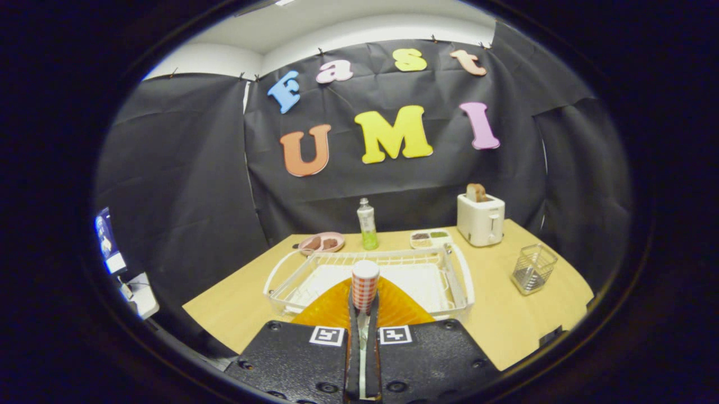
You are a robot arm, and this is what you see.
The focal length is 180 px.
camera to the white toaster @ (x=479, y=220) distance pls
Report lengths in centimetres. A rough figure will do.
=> 50 centimetres
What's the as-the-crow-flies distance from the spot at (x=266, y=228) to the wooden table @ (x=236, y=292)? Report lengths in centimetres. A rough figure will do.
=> 63 centimetres
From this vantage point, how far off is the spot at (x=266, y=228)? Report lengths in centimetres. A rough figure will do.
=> 97 centimetres
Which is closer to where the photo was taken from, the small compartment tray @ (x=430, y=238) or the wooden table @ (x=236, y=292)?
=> the wooden table
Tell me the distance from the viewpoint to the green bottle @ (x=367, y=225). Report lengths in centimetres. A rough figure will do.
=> 65 centimetres
